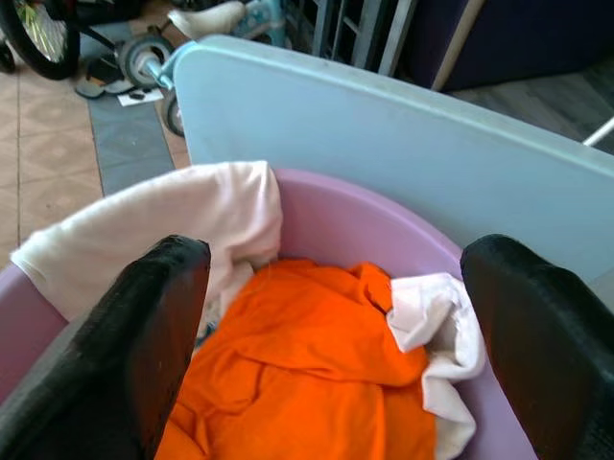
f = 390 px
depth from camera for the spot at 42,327 Approx. 9.4 inches.
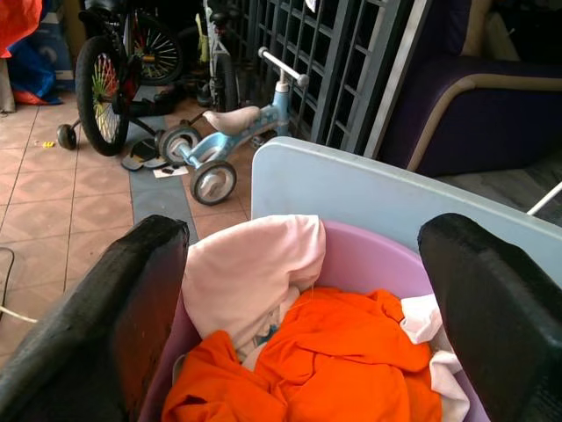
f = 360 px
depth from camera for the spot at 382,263 Approx. 16.1 inches.
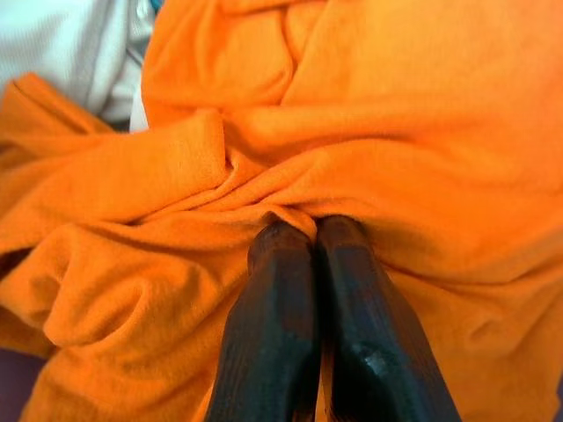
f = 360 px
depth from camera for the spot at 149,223 Approx. 3.8 inches.
